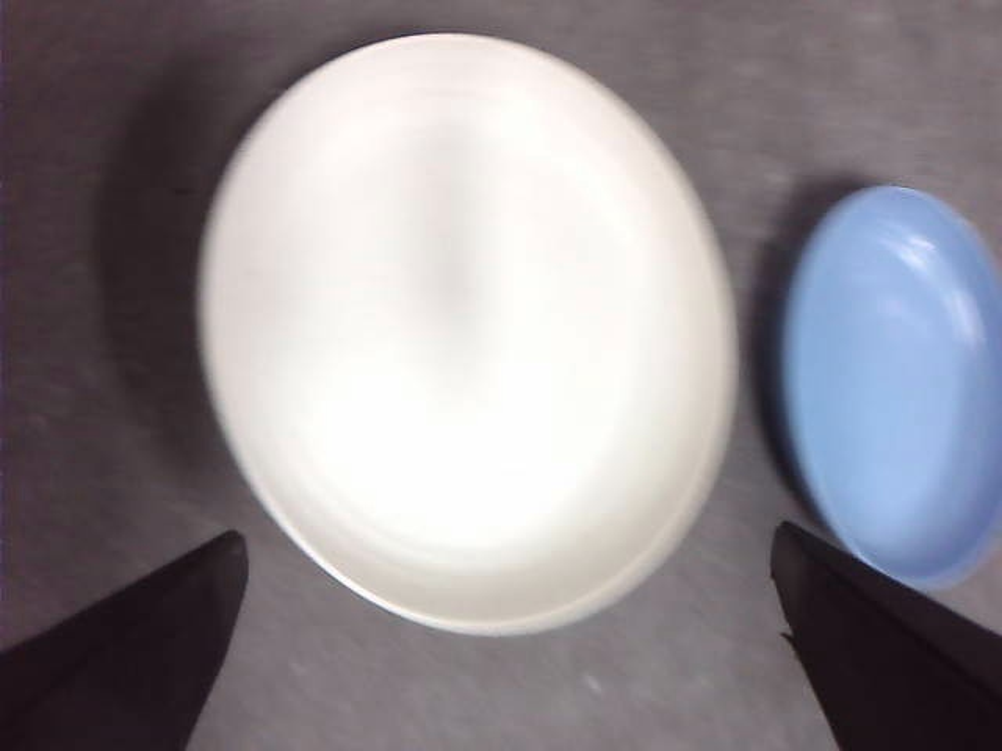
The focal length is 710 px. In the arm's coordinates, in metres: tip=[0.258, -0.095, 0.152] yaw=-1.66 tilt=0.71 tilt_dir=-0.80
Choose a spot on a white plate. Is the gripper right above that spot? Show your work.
White plate: pixel (467, 335)
Going straight down, the gripper lands at: (334, 522)
Offset right in the image ~ 0.050 m
Offset up in the image ~ 0.068 m
Image right, in the arm's axes = (cos(yaw), sin(yaw)) = (cos(-1.66), sin(-1.66)) = (-0.089, -0.996)
Image up, in the arm's axes = (-sin(yaw), cos(yaw)) = (0.996, -0.089)
Move = offset right * image right + offset up * image up = 0.050 * (-0.089, -0.996) + 0.068 * (0.996, -0.089) = (0.063, -0.056) m
New position = tip + move = (0.258, -0.095) + (0.063, -0.056) = (0.321, -0.151) m
Length of the move = sqrt(0.063**2 + (-0.056)**2) = 0.084 m
Lined up (within 0.02 m)? 0.084 >= 0.02, so no
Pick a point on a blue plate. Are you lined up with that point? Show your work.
Blue plate: pixel (893, 332)
Going straight down, the gripper lands at: (334, 522)
Offset right in the image ~ 0.298 m
Offset up in the image ~ 0.092 m
Image right, in the arm's axes = (cos(yaw), sin(yaw)) = (cos(-1.66), sin(-1.66)) = (-0.089, -0.996)
Image up, in the arm's axes = (-sin(yaw), cos(yaw)) = (0.996, -0.089)
Move = offset right * image right + offset up * image up = 0.298 * (-0.089, -0.996) + 0.092 * (0.996, -0.089) = (0.065, -0.305) m
New position = tip + move = (0.258, -0.095) + (0.065, -0.305) = (0.323, -0.400) m
Length of the move = sqrt(0.065**2 + (-0.305)**2) = 0.312 m
Lined up (within 0.02 m)? 0.312 >= 0.02, so no
